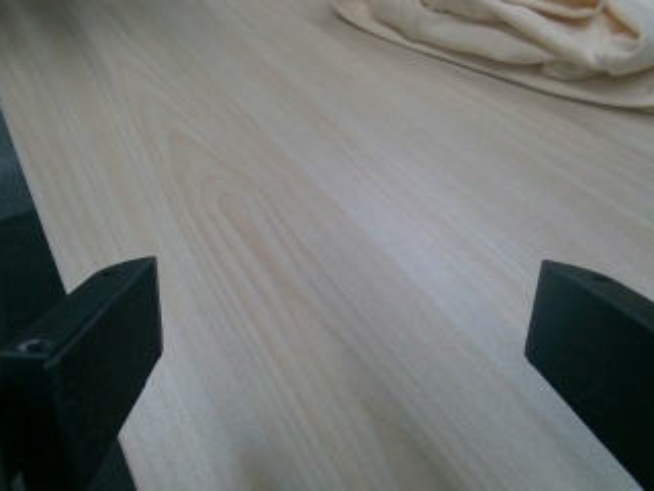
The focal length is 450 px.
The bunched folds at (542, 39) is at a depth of 20.5 centimetres.
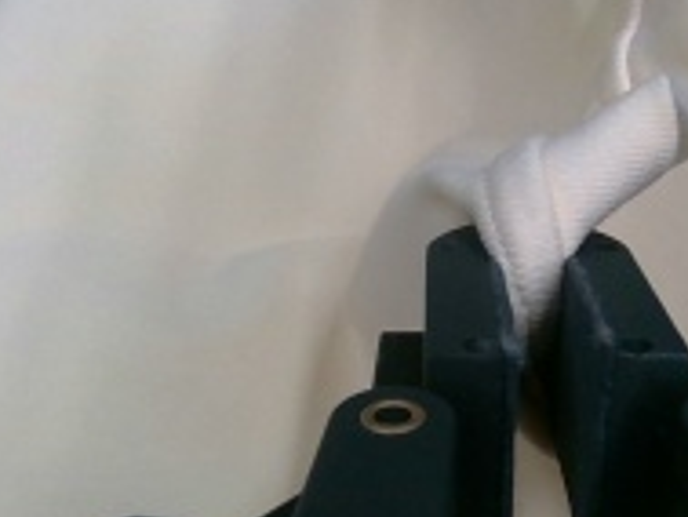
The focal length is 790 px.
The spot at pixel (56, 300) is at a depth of 21.9 centimetres.
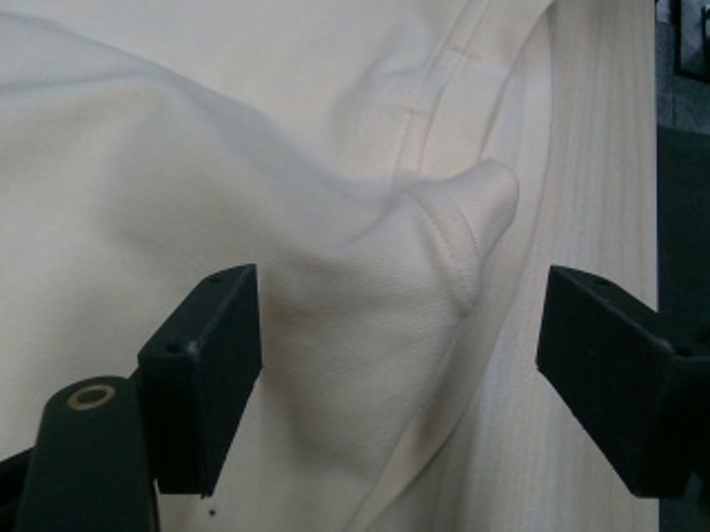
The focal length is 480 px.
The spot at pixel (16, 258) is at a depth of 12.1 centimetres.
